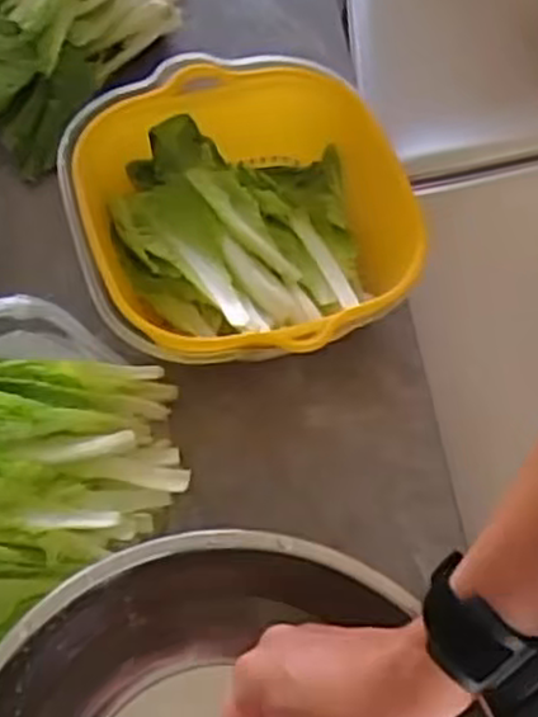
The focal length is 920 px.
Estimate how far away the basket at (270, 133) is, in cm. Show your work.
Edge pixels: (76, 208), (421, 210)
True size ≈ 25.0 cm
Size in pixels = √((421 - 76)² + (210 - 208)²) = 345 px
Distance = focal length · true size / size in pixels = 920 · 25.0 / 345 = 66.7 cm
